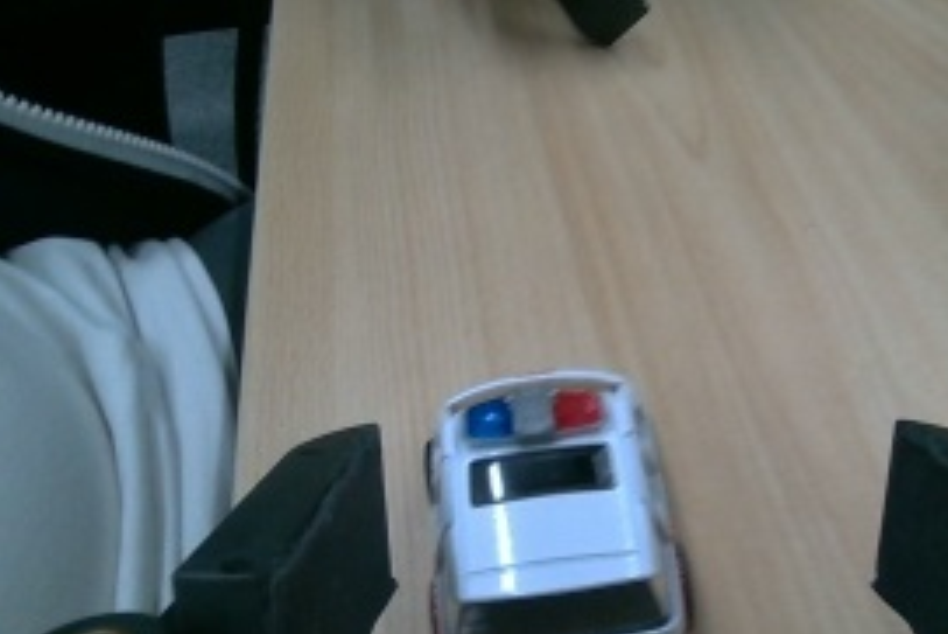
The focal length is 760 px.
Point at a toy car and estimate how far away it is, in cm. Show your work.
Position in the image: (557, 551)
Edge pixels: (437, 558), (669, 527)
Size in the image = √((669 - 437)² + (558 - 527)²) = 234 px
Actual size ≈ 3.6 cm
Depth = focal length · actual size / size in the image = 760 · 3.6 / 234 = 11.7 cm
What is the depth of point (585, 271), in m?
0.189
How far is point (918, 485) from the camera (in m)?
0.089
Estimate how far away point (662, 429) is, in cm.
16.1
